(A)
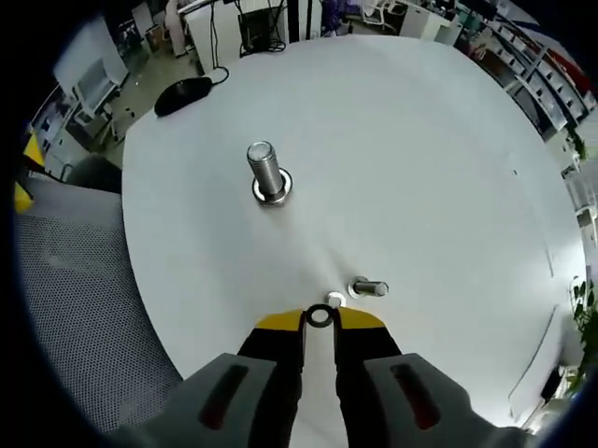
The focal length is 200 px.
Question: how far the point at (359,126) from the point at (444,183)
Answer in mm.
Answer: 126 millimeters

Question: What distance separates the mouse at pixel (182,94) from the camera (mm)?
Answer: 221 millimeters

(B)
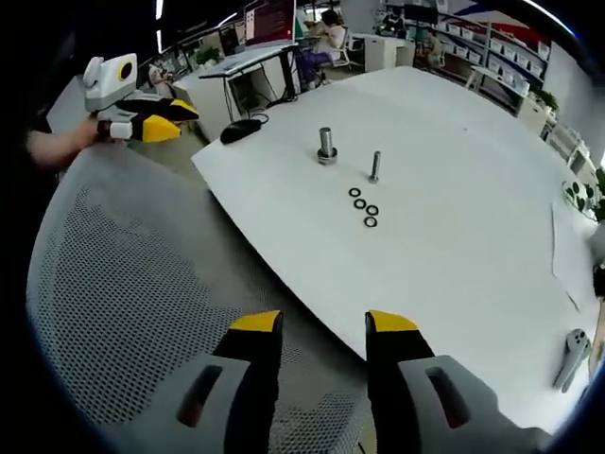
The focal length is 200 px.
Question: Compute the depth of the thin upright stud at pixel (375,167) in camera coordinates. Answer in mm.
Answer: 288 millimeters

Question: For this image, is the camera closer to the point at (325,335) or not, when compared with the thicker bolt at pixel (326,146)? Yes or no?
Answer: yes

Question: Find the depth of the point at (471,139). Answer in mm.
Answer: 365 millimeters

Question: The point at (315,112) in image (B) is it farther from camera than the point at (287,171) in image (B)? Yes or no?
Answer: yes

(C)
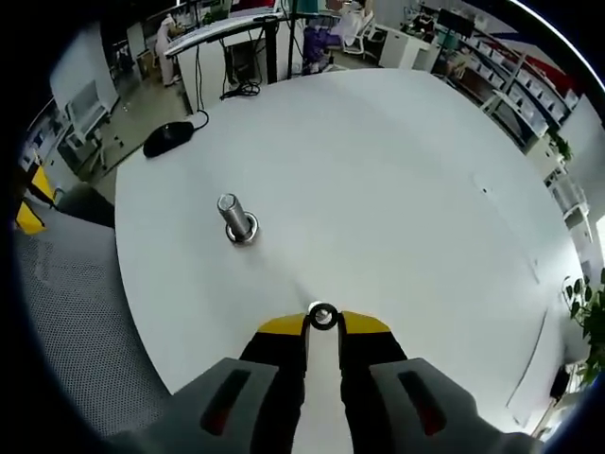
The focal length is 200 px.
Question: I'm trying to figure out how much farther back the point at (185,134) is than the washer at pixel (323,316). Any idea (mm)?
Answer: 156 millimeters

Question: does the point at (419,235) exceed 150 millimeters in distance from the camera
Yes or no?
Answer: yes

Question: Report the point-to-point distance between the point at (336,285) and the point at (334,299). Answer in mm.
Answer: 15 millimeters

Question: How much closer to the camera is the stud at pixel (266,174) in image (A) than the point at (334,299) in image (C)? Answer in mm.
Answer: 58 millimeters

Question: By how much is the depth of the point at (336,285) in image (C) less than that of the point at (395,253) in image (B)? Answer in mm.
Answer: 47 millimeters

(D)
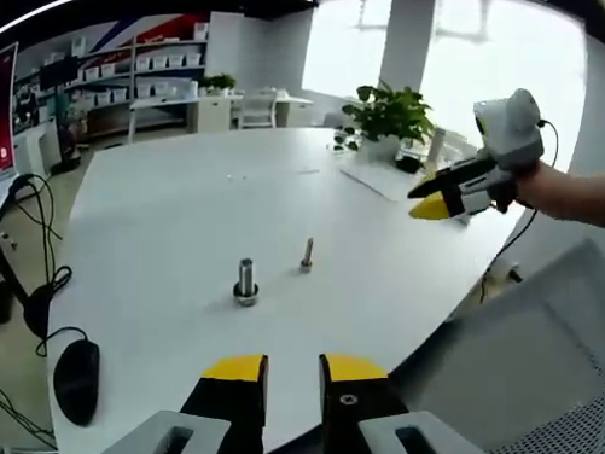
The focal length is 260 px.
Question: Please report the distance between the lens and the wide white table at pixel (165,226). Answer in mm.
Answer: 457 millimeters

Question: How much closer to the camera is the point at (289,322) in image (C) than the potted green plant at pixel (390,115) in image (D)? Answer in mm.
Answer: 888 millimeters

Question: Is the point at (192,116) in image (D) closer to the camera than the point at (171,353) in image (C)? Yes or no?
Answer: no

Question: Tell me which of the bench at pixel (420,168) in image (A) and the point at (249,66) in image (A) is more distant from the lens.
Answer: the point at (249,66) in image (A)

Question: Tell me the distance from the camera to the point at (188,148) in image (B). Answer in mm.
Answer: 1658 millimeters

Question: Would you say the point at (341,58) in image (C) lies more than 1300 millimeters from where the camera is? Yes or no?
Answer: yes

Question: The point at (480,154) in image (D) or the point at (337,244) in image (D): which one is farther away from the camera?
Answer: the point at (337,244) in image (D)

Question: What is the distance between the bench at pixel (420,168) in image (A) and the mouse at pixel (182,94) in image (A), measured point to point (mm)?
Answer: 369 millimeters

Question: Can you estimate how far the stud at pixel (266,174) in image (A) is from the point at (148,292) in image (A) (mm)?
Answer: 193 millimeters

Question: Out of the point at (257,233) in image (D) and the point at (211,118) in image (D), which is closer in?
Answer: the point at (257,233) in image (D)

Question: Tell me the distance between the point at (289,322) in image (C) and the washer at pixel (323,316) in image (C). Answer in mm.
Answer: 35 millimeters

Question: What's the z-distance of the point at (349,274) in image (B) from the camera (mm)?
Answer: 237 millimeters

